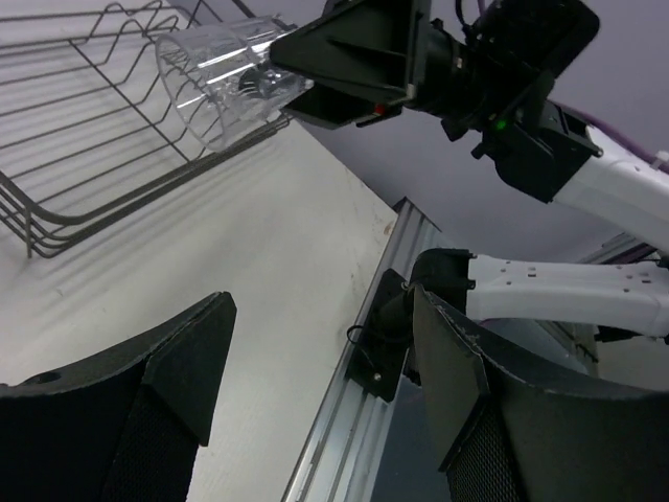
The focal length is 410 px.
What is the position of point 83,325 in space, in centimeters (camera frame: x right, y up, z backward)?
(-22.0, -6.1, -34.4)

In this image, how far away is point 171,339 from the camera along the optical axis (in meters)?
0.10

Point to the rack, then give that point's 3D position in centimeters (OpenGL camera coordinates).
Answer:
(84, 126), at (-27.9, 13.9, -43.7)

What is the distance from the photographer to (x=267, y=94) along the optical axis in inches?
9.44

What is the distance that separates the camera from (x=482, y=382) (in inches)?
3.33

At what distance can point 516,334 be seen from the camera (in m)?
0.72

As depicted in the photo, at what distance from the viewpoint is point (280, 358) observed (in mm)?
447

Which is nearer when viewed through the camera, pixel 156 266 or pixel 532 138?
pixel 532 138

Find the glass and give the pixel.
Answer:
[220, 78]

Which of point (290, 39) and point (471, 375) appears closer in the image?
point (471, 375)

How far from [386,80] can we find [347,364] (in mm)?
346

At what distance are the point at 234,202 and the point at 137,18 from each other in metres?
0.31

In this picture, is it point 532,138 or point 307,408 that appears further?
point 307,408

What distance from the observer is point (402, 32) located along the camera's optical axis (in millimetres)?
254

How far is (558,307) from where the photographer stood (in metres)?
0.42

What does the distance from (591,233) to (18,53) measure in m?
0.84

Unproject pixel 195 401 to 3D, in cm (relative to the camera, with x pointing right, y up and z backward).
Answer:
(-4.1, -4.2, -11.5)

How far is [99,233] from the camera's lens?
15.42 inches

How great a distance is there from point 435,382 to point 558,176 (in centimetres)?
27.6
